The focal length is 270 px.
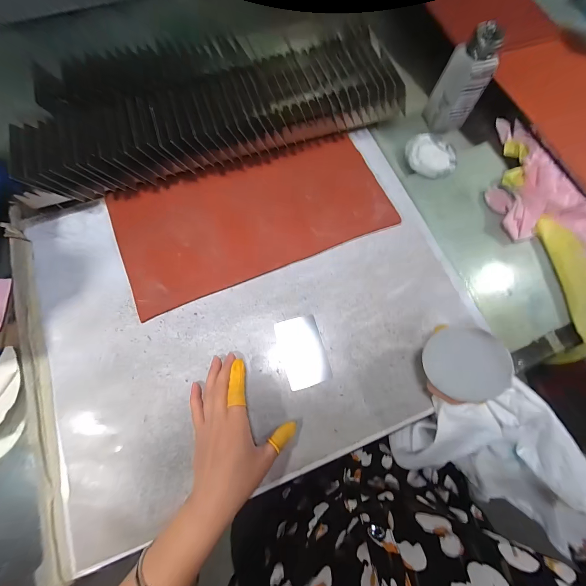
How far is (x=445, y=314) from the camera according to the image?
0.363m

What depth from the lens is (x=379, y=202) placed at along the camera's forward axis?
1.346 feet

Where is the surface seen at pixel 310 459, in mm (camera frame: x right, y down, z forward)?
(20, 187, 309)

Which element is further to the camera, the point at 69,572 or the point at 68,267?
the point at 68,267

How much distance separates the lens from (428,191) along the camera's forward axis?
43.1 centimetres

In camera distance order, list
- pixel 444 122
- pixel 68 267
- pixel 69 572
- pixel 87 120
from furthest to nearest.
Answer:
pixel 444 122 > pixel 68 267 > pixel 87 120 > pixel 69 572

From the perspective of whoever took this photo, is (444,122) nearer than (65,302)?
No

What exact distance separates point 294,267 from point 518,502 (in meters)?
0.375

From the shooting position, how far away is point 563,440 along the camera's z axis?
241 millimetres

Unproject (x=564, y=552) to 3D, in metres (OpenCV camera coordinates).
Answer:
(0.267, 0.256, 0.270)

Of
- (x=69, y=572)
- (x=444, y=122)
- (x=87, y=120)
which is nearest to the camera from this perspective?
(x=69, y=572)

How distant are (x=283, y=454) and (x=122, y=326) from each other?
256mm

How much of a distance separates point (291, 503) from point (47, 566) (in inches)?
10.94

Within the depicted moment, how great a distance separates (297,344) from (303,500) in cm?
24.4

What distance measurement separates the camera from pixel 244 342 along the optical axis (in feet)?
1.152

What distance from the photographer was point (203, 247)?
0.379 meters

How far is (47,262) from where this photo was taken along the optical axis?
0.381m

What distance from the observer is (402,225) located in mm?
404

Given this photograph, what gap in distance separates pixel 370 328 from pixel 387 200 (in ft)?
0.647

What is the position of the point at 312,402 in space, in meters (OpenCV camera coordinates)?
(0.024, 0.131, 0.330)

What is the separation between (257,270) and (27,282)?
313 mm

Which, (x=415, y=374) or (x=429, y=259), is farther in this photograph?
(x=429, y=259)

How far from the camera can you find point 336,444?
12.39 inches
